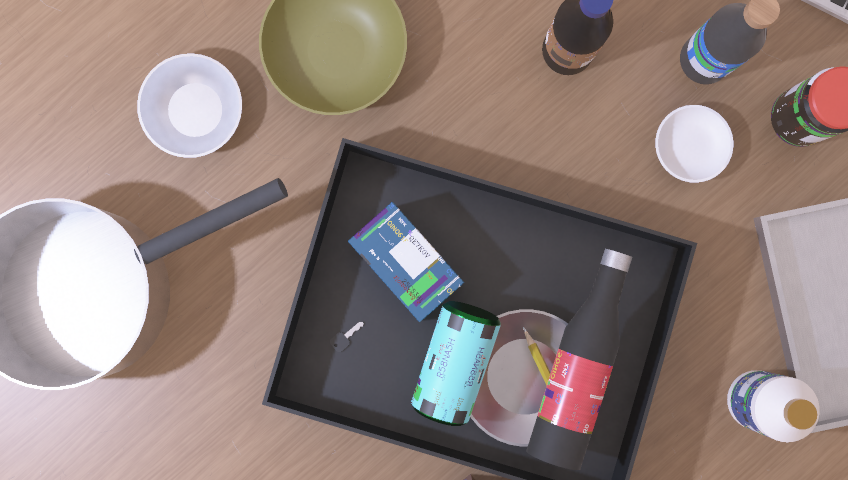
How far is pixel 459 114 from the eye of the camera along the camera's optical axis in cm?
133.7

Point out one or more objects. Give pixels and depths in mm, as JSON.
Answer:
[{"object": "pot", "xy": [90, 286], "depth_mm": 1324}, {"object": "can", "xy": [455, 363], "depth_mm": 1228}]

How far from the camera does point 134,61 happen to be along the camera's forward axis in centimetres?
134.1

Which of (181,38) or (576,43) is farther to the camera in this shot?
(181,38)

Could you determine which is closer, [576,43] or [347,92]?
[576,43]

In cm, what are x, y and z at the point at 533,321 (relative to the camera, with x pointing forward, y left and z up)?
(130.6, -12.3, -9.2)

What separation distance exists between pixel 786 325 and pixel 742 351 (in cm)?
5.8

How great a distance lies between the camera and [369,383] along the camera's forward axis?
1.320 meters

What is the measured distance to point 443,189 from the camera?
1330 millimetres

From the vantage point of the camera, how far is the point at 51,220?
1328 mm

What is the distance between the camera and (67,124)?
4.387 ft

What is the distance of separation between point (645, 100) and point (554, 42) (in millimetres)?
159

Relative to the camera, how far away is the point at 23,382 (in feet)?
3.968

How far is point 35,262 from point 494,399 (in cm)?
54.5

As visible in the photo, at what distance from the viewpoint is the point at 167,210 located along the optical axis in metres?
1.332

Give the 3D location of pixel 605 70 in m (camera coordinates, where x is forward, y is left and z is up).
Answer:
(1.339, -0.209, 0.195)

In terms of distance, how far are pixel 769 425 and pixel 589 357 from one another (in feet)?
0.647
